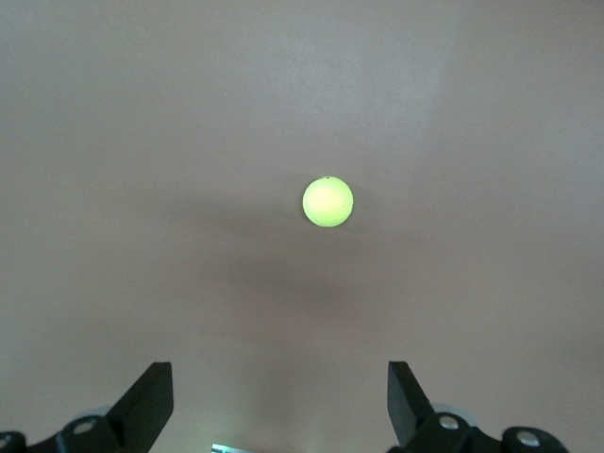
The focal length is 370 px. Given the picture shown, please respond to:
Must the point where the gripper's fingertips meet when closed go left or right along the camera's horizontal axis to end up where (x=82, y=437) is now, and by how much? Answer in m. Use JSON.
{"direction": "left", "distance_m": 0.051}

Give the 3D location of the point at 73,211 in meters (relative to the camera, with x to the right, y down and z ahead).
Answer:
(-0.334, -0.027, 0.523)

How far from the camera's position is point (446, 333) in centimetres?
56.3

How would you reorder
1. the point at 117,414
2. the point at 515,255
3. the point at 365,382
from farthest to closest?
the point at 365,382 → the point at 515,255 → the point at 117,414

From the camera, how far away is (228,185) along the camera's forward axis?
20.12 inches

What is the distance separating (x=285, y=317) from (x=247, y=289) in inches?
2.87

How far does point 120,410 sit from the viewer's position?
11.5 centimetres

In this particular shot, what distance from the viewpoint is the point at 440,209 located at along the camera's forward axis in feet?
1.691

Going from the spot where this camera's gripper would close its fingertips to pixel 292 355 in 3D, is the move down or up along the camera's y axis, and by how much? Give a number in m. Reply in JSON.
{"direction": "down", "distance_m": 0.135}

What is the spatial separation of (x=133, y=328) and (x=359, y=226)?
1.257ft

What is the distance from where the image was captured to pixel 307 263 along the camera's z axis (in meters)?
0.539

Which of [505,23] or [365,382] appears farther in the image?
[365,382]

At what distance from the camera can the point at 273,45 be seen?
0.465 meters

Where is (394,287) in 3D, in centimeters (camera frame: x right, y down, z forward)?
(13.3, 8.5, 54.5)

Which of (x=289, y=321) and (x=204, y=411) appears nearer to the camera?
(x=289, y=321)

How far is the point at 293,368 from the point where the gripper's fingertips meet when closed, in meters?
0.447

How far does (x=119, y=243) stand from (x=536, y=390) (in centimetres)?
69.1

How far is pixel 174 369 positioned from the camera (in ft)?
1.922

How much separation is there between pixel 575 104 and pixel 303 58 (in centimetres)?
36.2

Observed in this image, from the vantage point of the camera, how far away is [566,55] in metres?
0.463

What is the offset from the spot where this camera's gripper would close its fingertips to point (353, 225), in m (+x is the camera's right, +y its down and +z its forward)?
(0.080, -0.070, 0.359)

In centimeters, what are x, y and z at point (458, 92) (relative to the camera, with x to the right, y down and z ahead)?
(20.1, -18.0, 47.6)

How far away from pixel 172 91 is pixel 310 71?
0.184m

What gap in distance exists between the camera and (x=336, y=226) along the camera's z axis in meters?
0.524

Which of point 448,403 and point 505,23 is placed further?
point 448,403

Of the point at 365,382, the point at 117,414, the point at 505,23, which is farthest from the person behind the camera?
the point at 365,382

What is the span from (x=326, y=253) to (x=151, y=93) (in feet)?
1.056
